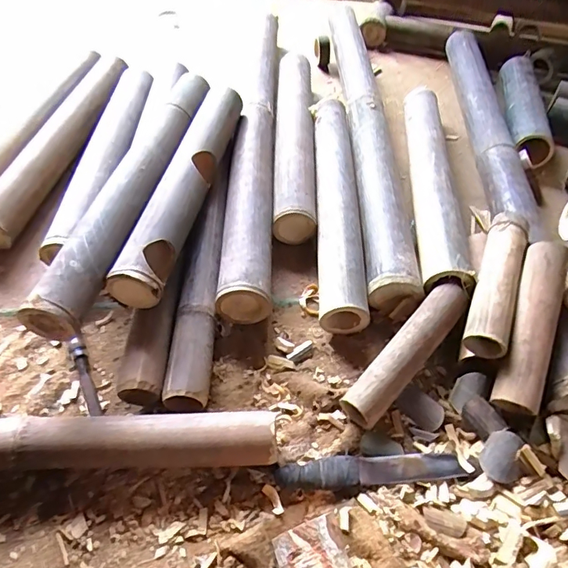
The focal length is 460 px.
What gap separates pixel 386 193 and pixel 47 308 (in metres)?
0.539

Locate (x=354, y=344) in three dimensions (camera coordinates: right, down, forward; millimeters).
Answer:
(106, 91, 697)

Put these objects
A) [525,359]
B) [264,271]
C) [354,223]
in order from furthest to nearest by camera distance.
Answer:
[354,223], [264,271], [525,359]

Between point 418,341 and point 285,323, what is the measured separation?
0.200 m

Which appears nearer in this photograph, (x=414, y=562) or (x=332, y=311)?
(x=414, y=562)

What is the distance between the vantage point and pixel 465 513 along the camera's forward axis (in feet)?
1.777

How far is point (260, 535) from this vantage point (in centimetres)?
51.9

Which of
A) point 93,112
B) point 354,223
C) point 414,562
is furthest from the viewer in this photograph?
point 93,112

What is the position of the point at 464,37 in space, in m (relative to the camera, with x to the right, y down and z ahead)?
(0.439, -0.599, 1.127)

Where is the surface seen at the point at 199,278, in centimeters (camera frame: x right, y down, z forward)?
(-12.8, -0.9, 70.6)

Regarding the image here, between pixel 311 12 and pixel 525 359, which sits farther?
pixel 311 12

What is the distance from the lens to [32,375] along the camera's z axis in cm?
65.6

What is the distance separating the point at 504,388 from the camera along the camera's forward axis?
58.2 centimetres

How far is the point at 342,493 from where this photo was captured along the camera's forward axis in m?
0.557

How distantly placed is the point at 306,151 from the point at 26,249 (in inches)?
20.43

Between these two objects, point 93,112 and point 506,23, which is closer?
point 93,112

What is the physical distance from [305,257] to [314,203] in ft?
0.311

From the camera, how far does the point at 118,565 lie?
1.700ft

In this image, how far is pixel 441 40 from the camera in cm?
120.5

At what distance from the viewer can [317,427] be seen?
24.11 inches

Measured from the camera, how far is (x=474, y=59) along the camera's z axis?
3.503 ft

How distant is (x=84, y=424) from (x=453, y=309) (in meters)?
0.502

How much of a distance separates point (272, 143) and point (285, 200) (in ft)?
0.580
